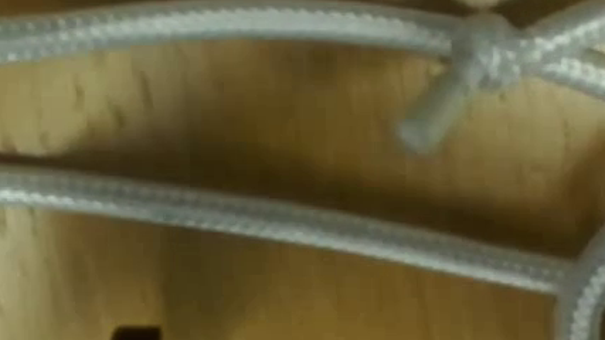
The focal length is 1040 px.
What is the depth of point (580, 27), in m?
0.151
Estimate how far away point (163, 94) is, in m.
0.160
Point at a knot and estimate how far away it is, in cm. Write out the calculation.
Location: (486, 68)
Edge pixels: (428, 152), (508, 22)
Span in the image = √((508 − 428)² + (152 − 22)²) = 153 px
Physical span ≈ 2.3 cm
Distance = focal length × physical span ÷ span in the image = 1040 × 2.3 ÷ 153 = 15.6 cm
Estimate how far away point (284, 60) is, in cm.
15.9
